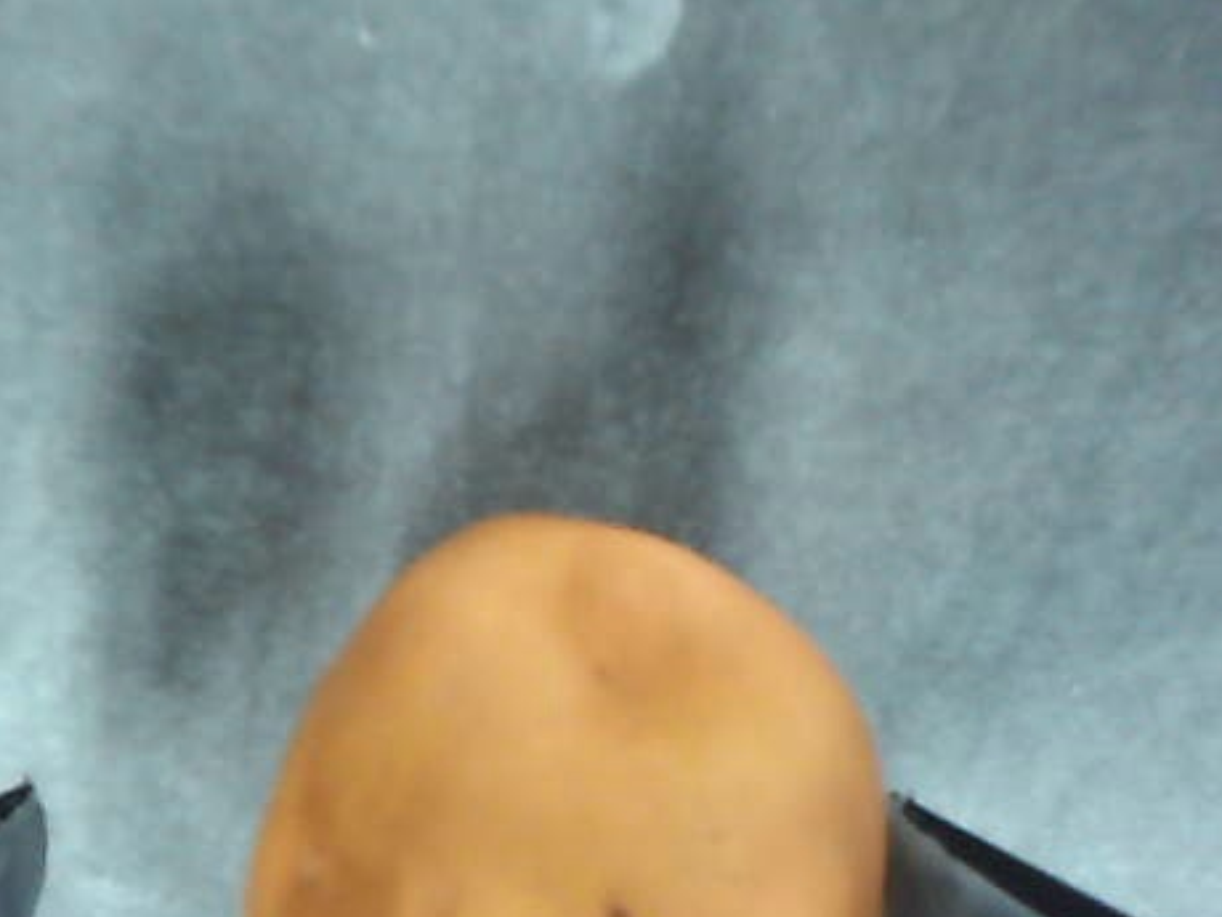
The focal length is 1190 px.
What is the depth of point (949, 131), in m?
0.139
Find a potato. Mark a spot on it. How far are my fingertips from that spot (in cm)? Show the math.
Where the fingertips would meet: at (477, 817), depth ≈ 13.4 cm
Potato: at (567, 907), depth ≈ 9.9 cm
Ahead = object depth - fingertip depth = 9.9 - 13.4 = -3.5 cm
Right of the fingertips ≈ 0.7 cm
Down from the fingertips ≈ 0.1 cm
Distance = √(ahead² + right² + down²) = √((-3.5)² + 0.7² + 0.1²) = 3.6 cm
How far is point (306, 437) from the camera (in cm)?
14.6
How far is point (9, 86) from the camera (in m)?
0.138
